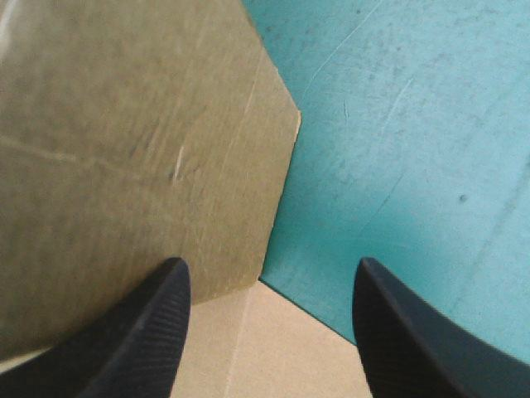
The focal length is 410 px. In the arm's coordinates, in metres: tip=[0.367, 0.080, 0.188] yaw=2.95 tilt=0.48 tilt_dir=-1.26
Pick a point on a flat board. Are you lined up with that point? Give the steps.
Flat board: pixel (273, 357)
Where the gripper would land: (313, 247)
Offset right in the image ≈ -0.022 m
Offset up in the image ≈ -0.063 m
Image right, in the arm's axes = (cos(yaw), sin(yaw)) = (cos(2.95), sin(2.95)) = (-0.982, 0.190)
Image up, in the arm's axes = (-sin(yaw), cos(yaw)) = (-0.190, -0.982)
Move = offset right · image right + offset up · image up = -0.022 · (-0.982, 0.190) + (-0.063) · (-0.190, -0.982) = (0.034, 0.058) m
Goal = tip + move = (0.367, 0.080) + (0.034, 0.058) = (0.401, 0.138) m
Length of the move = √(0.034² + 0.058²) = 0.067 m
Lined up (within 0.02 m)? 0.067 ≥ 0.02, so no
